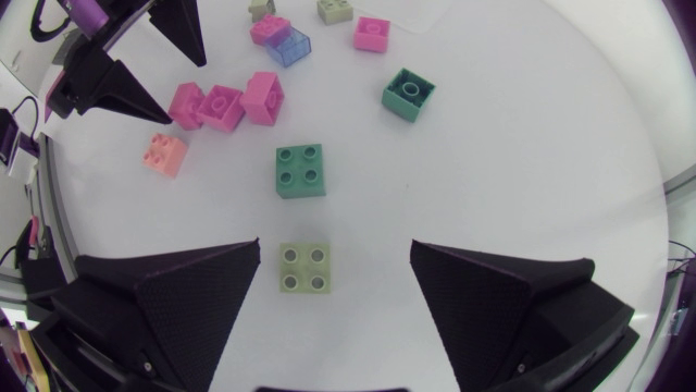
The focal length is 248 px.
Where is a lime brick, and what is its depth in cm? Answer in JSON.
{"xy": [306, 267], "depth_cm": 13.9}
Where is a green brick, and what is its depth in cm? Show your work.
Pixel: (302, 171)
Endpoints: (275, 173), (323, 169)
Apparent span = sqrt((323 - 275)^2 + (173 - 169)^2) = 48 px
Actual span: about 3.1 cm
Distance = focal length * actual span / apparent span = 248 * 3.1 / 48 = 16.0 cm
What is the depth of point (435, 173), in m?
0.175
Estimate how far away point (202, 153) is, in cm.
18.8
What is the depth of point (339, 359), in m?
0.137
